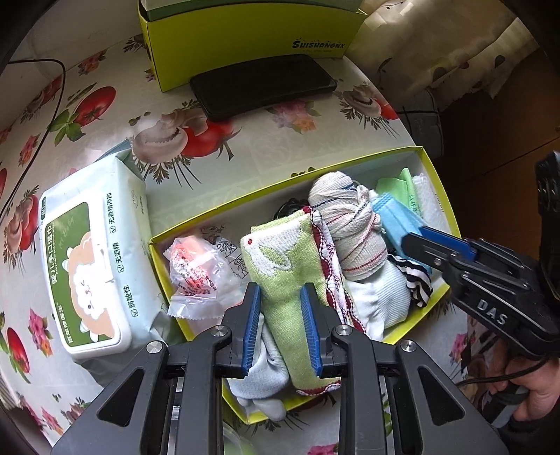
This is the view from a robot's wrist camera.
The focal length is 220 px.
Q1. What's the front-to-back distance from the spot at (412, 282) to the spot at (236, 138), relative to the camera? In centimeters, please. Number only.
A1. 4.0

Q2. dist the spot at (237, 200) to the spot at (166, 212)? In centimeters, please. Number only.
A2. 6.8

Q3. Checking: how far is the spot at (201, 86) from my camera right now? In centimeters, please. Number only.
A3. 17.6

Q4. distance camera the spot at (166, 212)
In centimeters, please. Number only.
A4. 15.9

Q5. Please determine how far apart the spot at (412, 282) and the spot at (160, 241) are. In centimeters, please. Number only.
A5. 18.6

